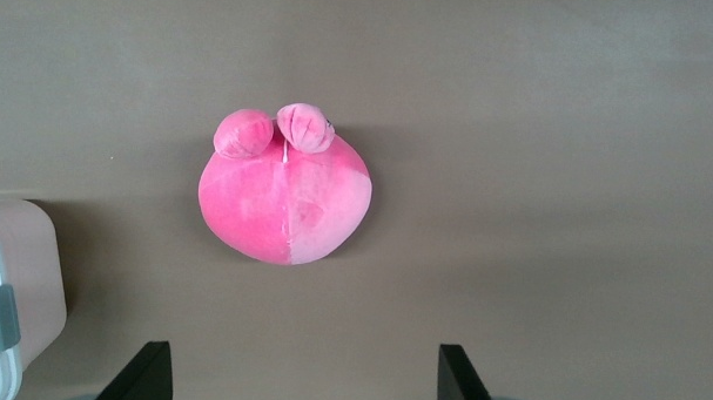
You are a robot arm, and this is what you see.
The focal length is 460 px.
[request] Find the gripper displacement, left-right and up-down in the camera view, that aligns it with the toy.
[reply] 4.1cm to the left / 3.2cm up.
[request] Determine if the end effector, advanced 60cm along its pointing direction, would still be short of the toy.
[reply] No.
